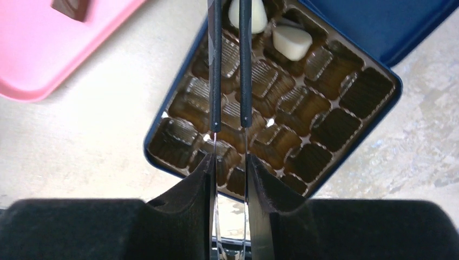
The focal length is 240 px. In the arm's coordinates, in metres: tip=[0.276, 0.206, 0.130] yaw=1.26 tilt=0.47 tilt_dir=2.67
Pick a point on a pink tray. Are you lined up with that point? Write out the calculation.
Pink tray: at (48, 41)
Going straight down, the gripper lands at: (223, 105)
Offset right in the image ≈ -0.160 m
Offset up in the image ≈ 0.064 m
Image right, in the arm's axes = (cos(yaw), sin(yaw)) = (cos(1.26), sin(1.26)) = (0.306, 0.952)
Image up, in the arm's axes = (-sin(yaw), cos(yaw)) = (-0.952, 0.306)
Move = offset right * image right + offset up * image up = -0.160 * (0.306, 0.952) + 0.064 * (-0.952, 0.306) = (-0.110, -0.133) m
Target = tip + move = (0.276, 0.206) + (-0.110, -0.133) = (0.166, 0.073) m
Length of the move = sqrt((-0.110)^2 + (-0.133)^2) = 0.173 m
Lined up (within 0.02 m)? 0.173 >= 0.02, so no
